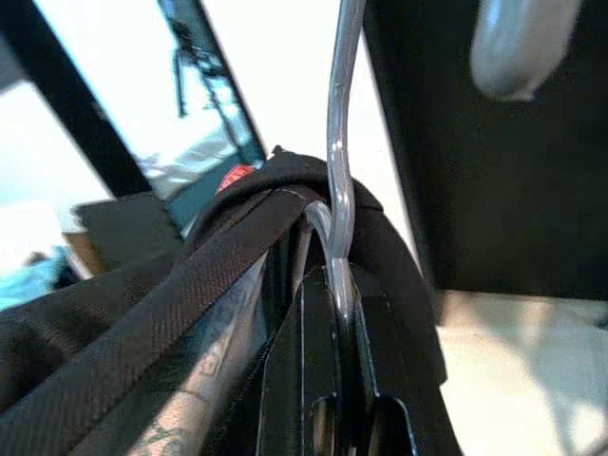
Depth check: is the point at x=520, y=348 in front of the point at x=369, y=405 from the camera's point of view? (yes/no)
no
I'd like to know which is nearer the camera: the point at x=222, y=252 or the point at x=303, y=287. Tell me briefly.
Going with the point at x=303, y=287.
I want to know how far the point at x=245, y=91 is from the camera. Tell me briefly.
Roughly 36.1 inches.
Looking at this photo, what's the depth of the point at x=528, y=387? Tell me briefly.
Estimated at 32.6 inches.
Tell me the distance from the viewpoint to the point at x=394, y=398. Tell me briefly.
2.5 inches, roughly.
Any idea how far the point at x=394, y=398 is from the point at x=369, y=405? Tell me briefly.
That's roughly 0.2 inches.
